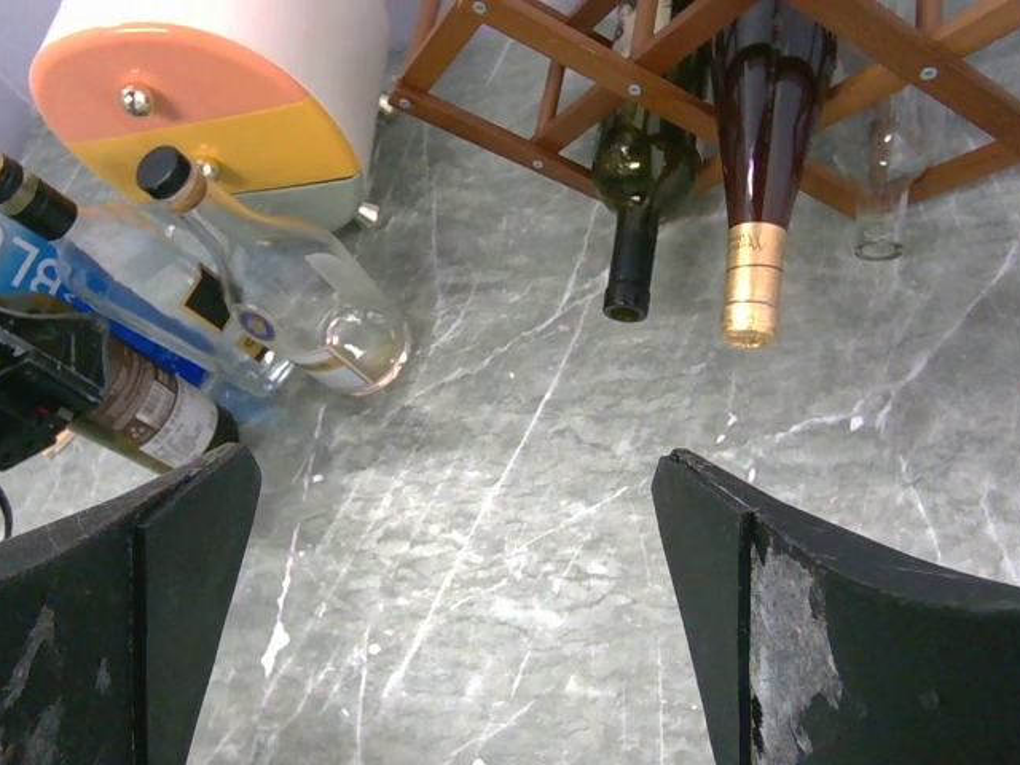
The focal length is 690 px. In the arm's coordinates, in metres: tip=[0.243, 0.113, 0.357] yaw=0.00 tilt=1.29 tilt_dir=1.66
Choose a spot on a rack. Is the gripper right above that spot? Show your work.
Rack: pixel (917, 51)
Going straight down, the gripper lands at: (630, 605)
Error right in the image ~ 0.183 m
Error up in the image ~ 0.249 m
Image right, in the arm's axes = (cos(yaw), sin(yaw)) = (cos(0.00), sin(0.00)) = (1.000, 0.000)
Image up, in the arm's axes = (-sin(yaw), cos(yaw)) = (0.000, 1.000)
Move = error right * image right + error up * image up = 0.183 * (1.000, 0.000) + 0.249 * (0.000, 1.000) = (0.183, 0.249) m
Target = tip + move = (0.243, 0.113) + (0.183, 0.249) = (0.426, 0.362) m
Distance to move = sqrt(0.183**2 + 0.249**2) = 0.309 m
Lined up (within 0.02 m)? 0.309 >= 0.02, so no
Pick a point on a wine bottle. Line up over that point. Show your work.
Wine bottle: pixel (156, 421)
Going straight down, the gripper lands at: (630, 605)
Error right in the image ~ -0.308 m
Error up in the image ~ 0.120 m
Image right, in the arm's axes = (cos(yaw), sin(yaw)) = (cos(0.00), sin(0.00)) = (1.000, 0.000)
Image up, in the arm's axes = (-sin(yaw), cos(yaw)) = (0.000, 1.000)
Move = error right * image right + error up * image up = -0.308 * (1.000, 0.000) + 0.120 * (0.000, 1.000) = (-0.308, 0.120) m
Target = tip + move = (0.243, 0.113) + (-0.308, 0.120) = (-0.065, 0.233) m
Distance to move = sqrt((-0.308)**2 + 0.120**2) = 0.331 m
Lined up already (within 0.02 m)? 0.331 >= 0.02, so no
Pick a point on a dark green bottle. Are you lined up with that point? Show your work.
Dark green bottle: pixel (644, 166)
Going straight down, the gripper lands at: (630, 605)
Error right in the image ~ 0.041 m
Error up in the image ~ 0.268 m
Image right, in the arm's axes = (cos(yaw), sin(yaw)) = (cos(0.00), sin(0.00)) = (1.000, 0.000)
Image up, in the arm's axes = (-sin(yaw), cos(yaw)) = (0.000, 1.000)
Move = error right * image right + error up * image up = 0.041 * (1.000, 0.000) + 0.268 * (0.000, 1.000) = (0.041, 0.268) m
Target = tip + move = (0.243, 0.113) + (0.041, 0.268) = (0.284, 0.381) m
Distance to move = sqrt(0.041**2 + 0.268**2) = 0.271 m
Lined up (within 0.02 m)? 0.271 >= 0.02, so no
